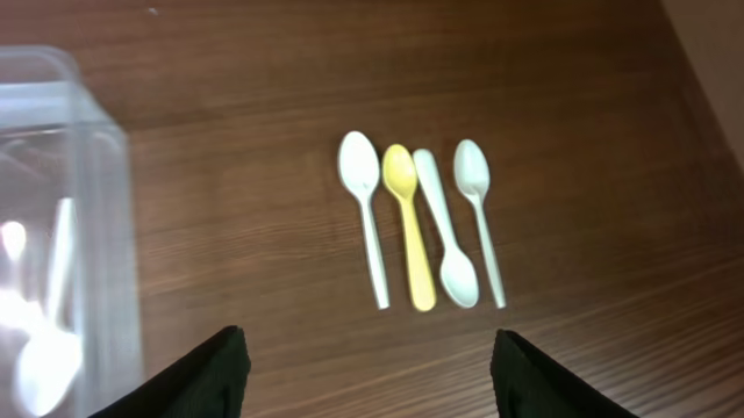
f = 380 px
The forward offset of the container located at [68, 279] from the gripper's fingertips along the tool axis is 18 cm.
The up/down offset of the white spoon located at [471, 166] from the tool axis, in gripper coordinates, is 5 cm down.
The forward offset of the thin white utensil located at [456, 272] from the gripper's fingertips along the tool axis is 23 cm.
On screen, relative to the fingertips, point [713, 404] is lower.
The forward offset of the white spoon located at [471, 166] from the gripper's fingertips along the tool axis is 28 cm.
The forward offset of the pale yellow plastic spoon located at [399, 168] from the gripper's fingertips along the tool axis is 28 cm.
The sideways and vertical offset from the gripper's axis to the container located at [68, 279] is 25 cm to the left and 11 cm down.
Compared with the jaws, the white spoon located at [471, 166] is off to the right.
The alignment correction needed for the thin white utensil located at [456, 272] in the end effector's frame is 8 cm to the right and 13 cm down.
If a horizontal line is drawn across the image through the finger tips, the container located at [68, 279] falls above it.
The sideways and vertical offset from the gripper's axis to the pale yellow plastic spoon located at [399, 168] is 3 cm to the right and 5 cm down.
